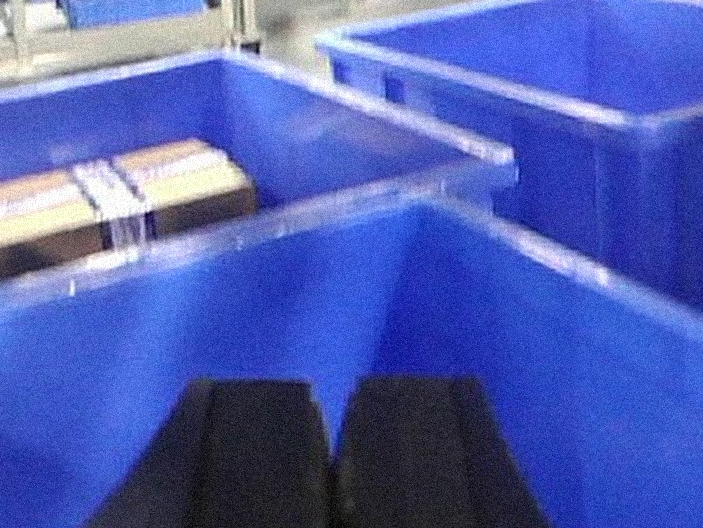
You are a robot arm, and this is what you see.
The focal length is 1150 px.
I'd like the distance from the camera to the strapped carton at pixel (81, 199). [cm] 87.2
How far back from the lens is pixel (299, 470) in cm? 10.0
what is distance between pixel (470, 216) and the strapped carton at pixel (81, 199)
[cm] 40.3
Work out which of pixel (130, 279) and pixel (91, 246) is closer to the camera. pixel (130, 279)
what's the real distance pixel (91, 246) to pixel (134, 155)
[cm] 18.7
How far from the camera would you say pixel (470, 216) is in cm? 56.9
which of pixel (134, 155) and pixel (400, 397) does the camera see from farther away pixel (134, 155)
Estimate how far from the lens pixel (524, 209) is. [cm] 79.1
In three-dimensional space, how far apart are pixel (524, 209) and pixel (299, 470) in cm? 70.4
